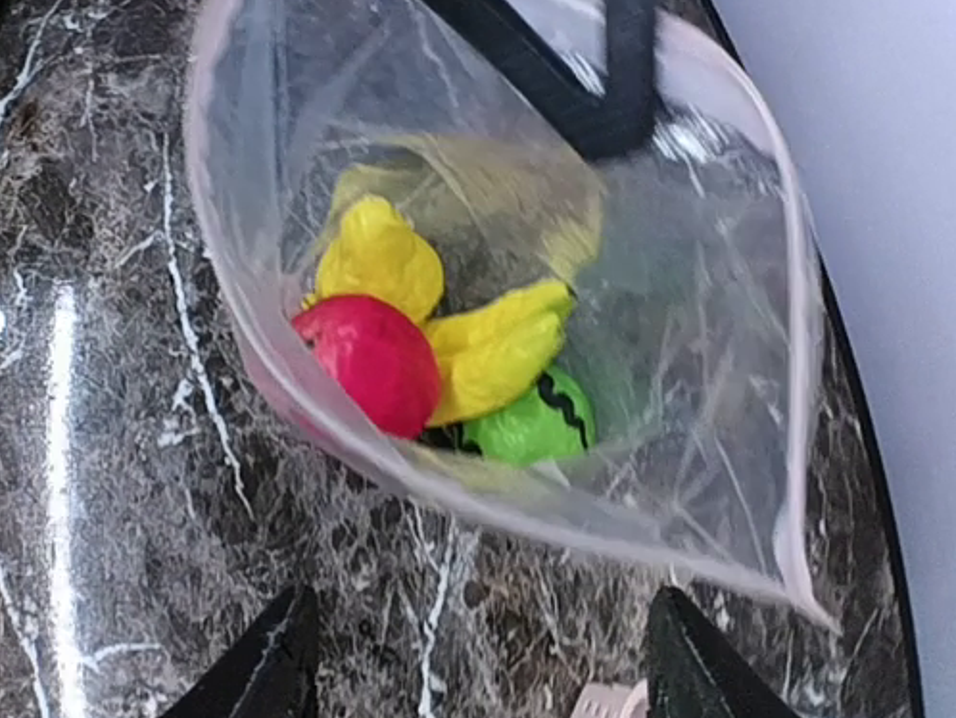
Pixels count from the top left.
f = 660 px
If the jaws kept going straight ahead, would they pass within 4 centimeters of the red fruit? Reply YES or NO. NO.
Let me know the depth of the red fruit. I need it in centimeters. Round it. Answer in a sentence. It's about 28 centimeters away.
